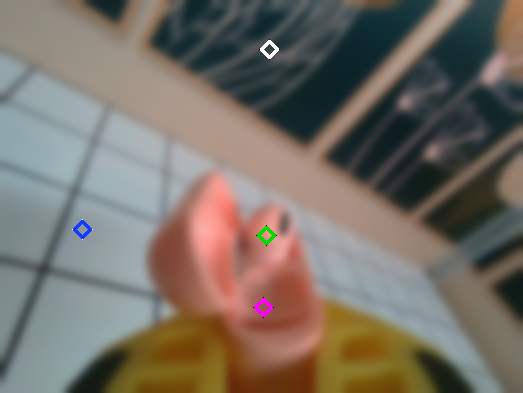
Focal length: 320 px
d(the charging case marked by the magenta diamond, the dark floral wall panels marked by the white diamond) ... 46.7 centimetres.
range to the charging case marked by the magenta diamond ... 7.3 centimetres.
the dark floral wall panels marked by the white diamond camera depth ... 47.2 centimetres.
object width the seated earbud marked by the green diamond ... 1.3 centimetres.
